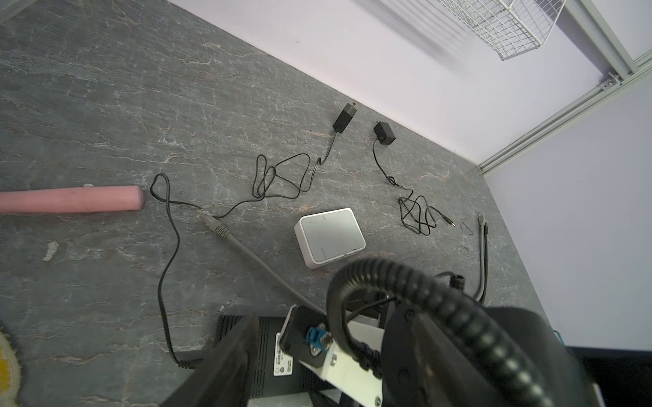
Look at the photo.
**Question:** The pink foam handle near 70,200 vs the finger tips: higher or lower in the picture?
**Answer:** Higher.

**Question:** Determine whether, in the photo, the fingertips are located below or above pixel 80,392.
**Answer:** Above.

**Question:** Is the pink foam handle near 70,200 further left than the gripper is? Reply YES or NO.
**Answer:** YES

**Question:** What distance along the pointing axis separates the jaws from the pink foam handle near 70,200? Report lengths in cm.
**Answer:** Approximately 13.5cm.

